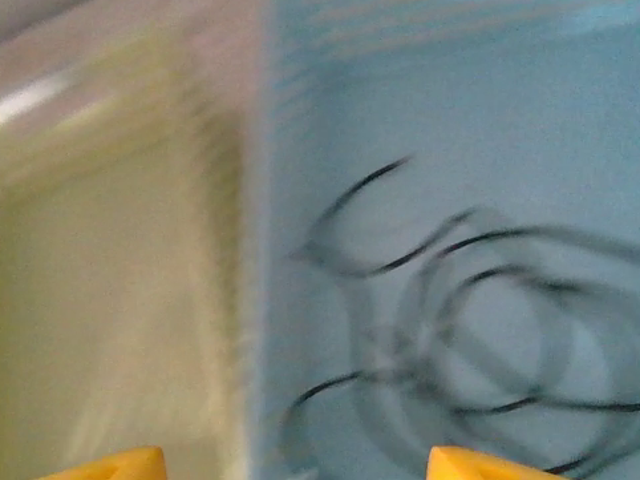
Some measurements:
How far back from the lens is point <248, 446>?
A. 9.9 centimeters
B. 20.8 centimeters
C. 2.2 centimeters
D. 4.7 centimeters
B.
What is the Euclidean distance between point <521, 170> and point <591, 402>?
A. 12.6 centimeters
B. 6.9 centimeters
A.
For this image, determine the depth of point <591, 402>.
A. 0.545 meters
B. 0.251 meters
B.
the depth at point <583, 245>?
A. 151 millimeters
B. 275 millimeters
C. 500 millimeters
B.
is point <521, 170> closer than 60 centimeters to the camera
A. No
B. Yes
B.
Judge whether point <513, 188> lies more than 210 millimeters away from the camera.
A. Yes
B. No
A.
